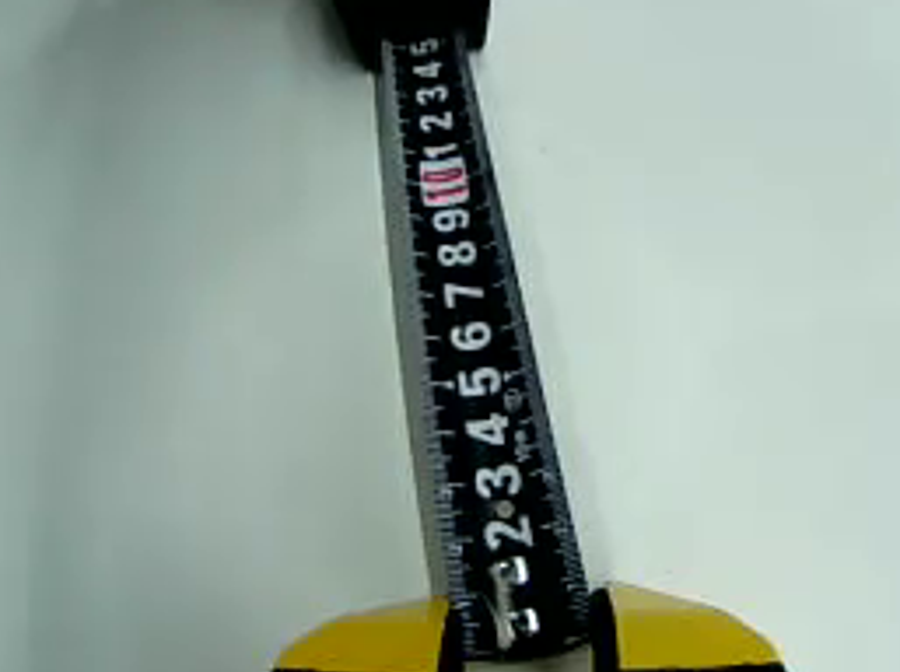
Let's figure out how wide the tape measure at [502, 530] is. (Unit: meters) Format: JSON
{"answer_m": 0.024}
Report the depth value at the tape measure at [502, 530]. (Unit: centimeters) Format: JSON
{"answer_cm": 11.9}
